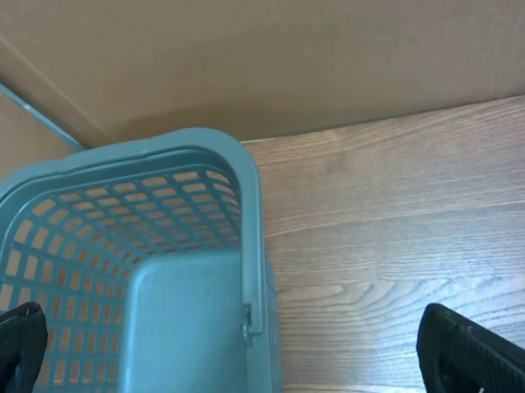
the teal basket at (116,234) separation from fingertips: 41.9 centimetres
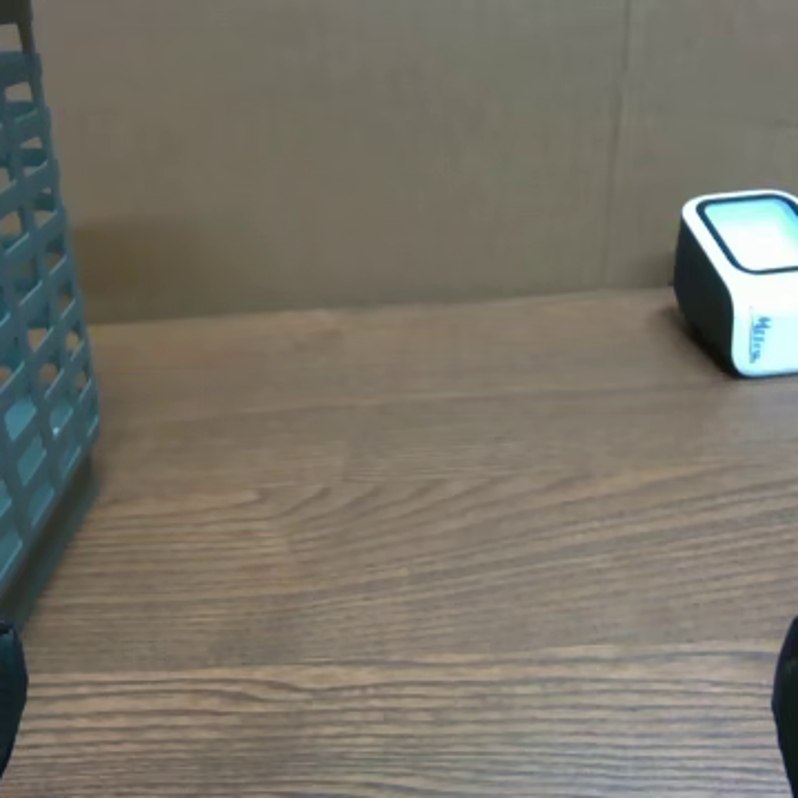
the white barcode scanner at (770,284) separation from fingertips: 44.3 centimetres
